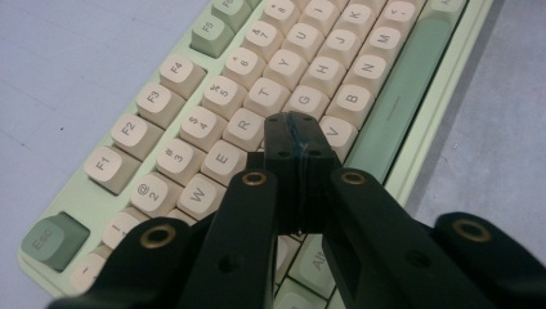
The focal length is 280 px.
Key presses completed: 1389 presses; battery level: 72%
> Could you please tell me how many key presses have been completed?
1389 presses
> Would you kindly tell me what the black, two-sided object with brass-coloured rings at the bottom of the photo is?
It is the gripper, with its jaws reaching into view.
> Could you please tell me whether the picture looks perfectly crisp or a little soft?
The picture looks a little soft and slightly grainy.
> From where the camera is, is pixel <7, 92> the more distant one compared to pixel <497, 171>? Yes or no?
yes
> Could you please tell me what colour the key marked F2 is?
The key marked F2 is cream.
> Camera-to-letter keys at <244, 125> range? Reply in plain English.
Depth: 128 mm.
